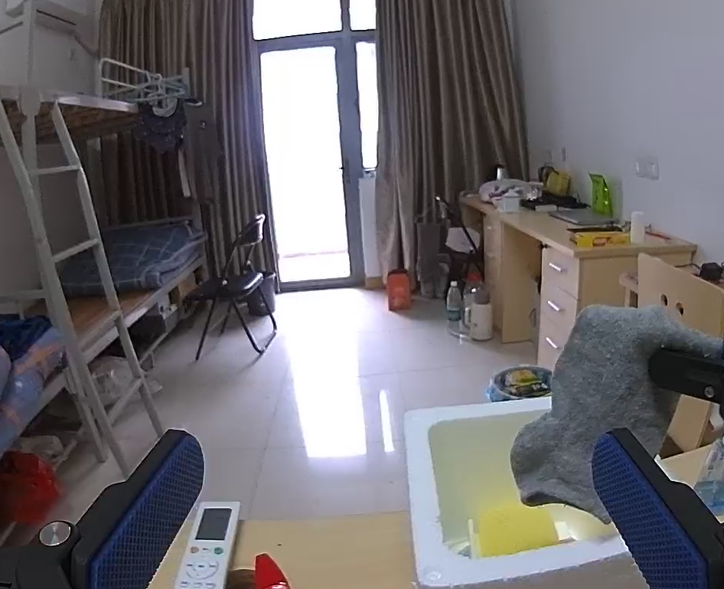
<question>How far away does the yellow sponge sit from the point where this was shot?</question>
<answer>0.36 metres</answer>
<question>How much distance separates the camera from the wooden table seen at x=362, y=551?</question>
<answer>0.42 metres</answer>
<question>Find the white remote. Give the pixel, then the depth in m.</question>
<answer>x=203, y=573, 0.36 metres</answer>
